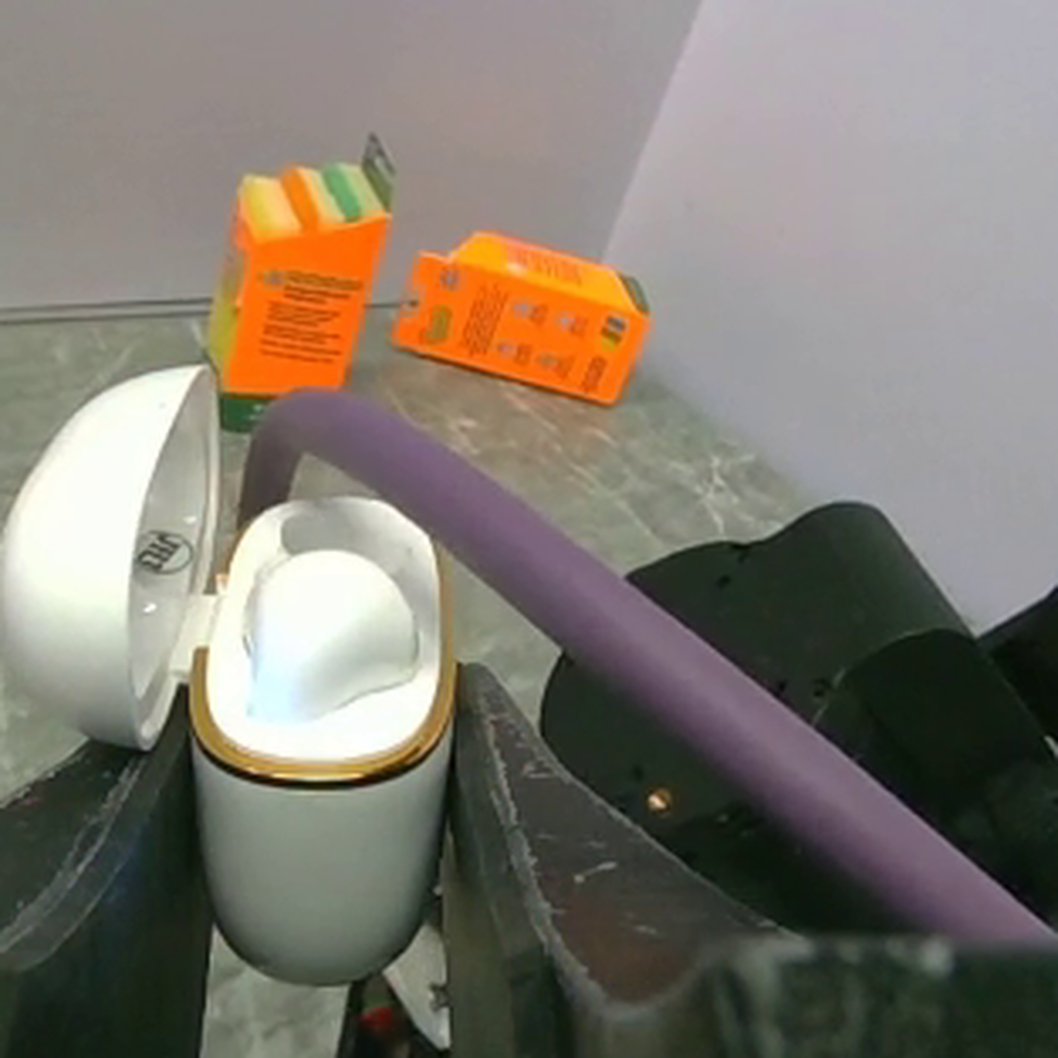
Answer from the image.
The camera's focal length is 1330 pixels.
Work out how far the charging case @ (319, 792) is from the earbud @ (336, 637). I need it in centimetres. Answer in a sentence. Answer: The Euclidean distance from the charging case @ (319, 792) to the earbud @ (336, 637) measures 1.2 centimetres.
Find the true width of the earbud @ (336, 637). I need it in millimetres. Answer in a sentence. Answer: In reality, the earbud @ (336, 637) is 14 millimetres wide.
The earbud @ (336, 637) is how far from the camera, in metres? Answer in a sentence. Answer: The z-distance from the camera to the earbud @ (336, 637) is 0.106 metres.
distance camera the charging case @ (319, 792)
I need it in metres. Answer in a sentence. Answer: The estimated depth of the charging case @ (319, 792) from the camera is 0.101 metres.
